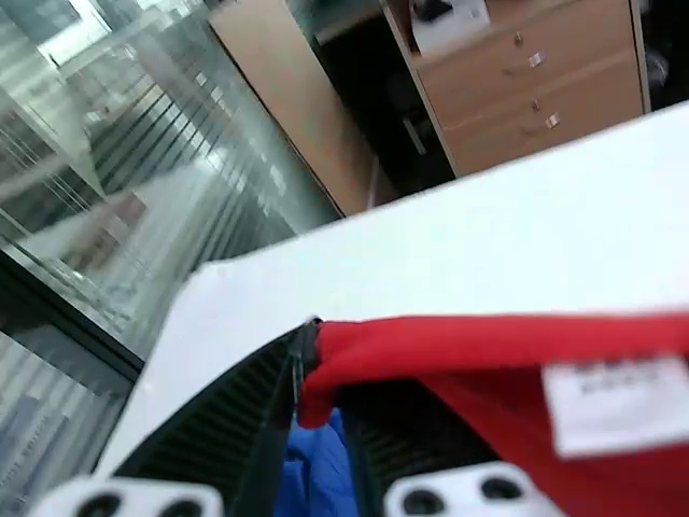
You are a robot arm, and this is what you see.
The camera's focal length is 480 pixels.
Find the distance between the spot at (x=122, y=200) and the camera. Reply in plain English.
Relative to the camera, the spot at (x=122, y=200) sits at a depth of 95.8 centimeters.
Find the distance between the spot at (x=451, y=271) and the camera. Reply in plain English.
Relative to the camera, the spot at (x=451, y=271) sits at a depth of 50.2 centimeters.
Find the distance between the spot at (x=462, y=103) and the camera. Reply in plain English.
Relative to the camera, the spot at (x=462, y=103) sits at a depth of 139.4 centimeters.
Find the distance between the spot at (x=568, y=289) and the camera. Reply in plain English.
Relative to the camera, the spot at (x=568, y=289) sits at a depth of 41.7 centimeters.
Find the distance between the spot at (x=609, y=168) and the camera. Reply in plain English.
Relative to the camera, the spot at (x=609, y=168) sits at a depth of 49.4 centimeters.
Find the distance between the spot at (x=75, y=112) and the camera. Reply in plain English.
Relative to the camera, the spot at (x=75, y=112) sits at a depth of 91.3 centimeters.
